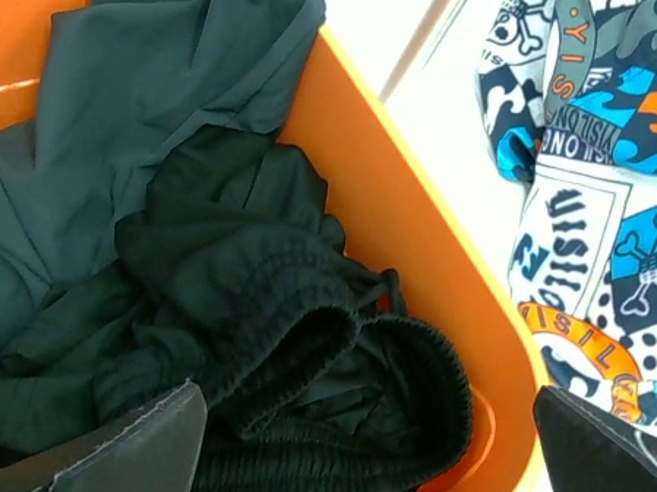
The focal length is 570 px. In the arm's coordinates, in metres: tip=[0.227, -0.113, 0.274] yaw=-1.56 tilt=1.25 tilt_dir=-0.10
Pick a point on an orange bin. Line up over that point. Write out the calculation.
Orange bin: at (495, 450)
Spot straight below the gripper: (281, 463)
Offset right in the image ≈ 0.110 m
Offset up in the image ≈ 0.011 m
Image right, in the arm's axes = (cos(yaw), sin(yaw)) = (cos(-1.56), sin(-1.56)) = (0.011, -1.000)
Image up, in the arm's axes = (-sin(yaw), cos(yaw)) = (1.000, 0.011)
Move = offset right × image right + offset up × image up = 0.110 × (0.011, -1.000) + 0.011 × (1.000, 0.011) = (0.012, -0.110) m
New position = tip + move = (0.227, -0.113) + (0.012, -0.110) = (0.239, -0.223) m
Distance to move = √(0.012² + (-0.110)²) = 0.111 m
Lined up to begin with (within 0.02 m)? 0.111 ≥ 0.02, so no
